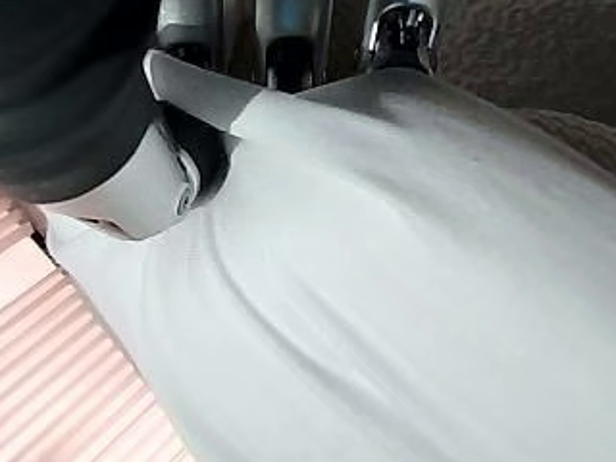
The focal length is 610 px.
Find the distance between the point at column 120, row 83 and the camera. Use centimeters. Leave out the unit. 7.5
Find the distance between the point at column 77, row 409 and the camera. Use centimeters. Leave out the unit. 105.3
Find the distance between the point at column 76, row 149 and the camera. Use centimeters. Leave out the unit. 7.7
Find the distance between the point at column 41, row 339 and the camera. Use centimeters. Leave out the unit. 105.0
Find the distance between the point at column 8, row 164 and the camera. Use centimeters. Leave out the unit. 7.3
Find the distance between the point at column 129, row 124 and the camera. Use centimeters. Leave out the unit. 8.3
